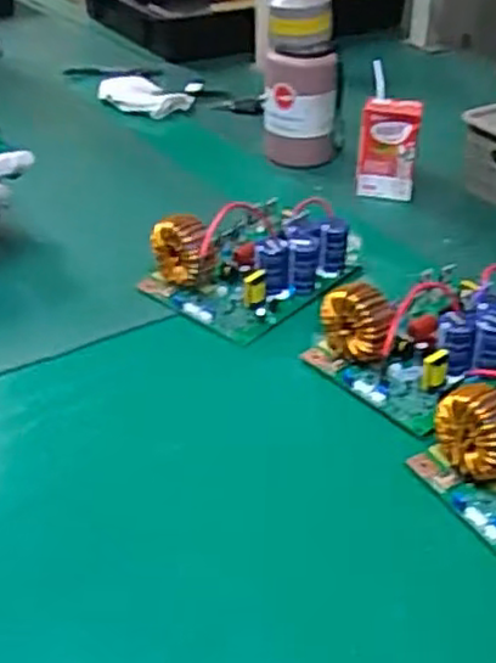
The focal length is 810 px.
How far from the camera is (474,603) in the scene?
20.21 inches

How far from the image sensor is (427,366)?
2.187 feet

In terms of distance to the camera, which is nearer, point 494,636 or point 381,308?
point 494,636

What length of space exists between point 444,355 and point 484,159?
0.427 metres

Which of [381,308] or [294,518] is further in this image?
[381,308]

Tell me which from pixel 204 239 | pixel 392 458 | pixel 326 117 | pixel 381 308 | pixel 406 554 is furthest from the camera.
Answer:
pixel 326 117

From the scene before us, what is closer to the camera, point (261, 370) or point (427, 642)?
point (427, 642)

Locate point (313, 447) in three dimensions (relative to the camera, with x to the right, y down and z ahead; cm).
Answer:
(5.1, 9.1, 63.2)

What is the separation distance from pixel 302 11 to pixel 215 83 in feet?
1.599

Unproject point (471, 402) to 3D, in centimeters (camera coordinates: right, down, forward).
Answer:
(15.6, 4.9, 55.5)

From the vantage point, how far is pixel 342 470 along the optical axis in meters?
0.609

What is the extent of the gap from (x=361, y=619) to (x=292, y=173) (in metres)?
0.703

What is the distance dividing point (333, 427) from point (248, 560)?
13.1 cm

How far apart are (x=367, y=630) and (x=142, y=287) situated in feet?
1.365

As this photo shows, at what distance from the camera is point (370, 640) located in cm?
51.8

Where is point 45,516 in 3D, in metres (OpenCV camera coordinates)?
(-0.143, 0.131, 0.587)

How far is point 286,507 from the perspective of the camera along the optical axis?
1.944 ft

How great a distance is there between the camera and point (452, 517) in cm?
55.1

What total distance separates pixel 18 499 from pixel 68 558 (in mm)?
59

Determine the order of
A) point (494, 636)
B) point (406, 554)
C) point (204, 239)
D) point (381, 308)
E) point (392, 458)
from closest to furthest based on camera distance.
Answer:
point (494, 636) → point (406, 554) → point (392, 458) → point (381, 308) → point (204, 239)

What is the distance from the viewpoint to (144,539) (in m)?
0.582

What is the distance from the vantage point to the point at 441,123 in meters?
1.135

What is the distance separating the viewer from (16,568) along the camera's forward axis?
1.814ft
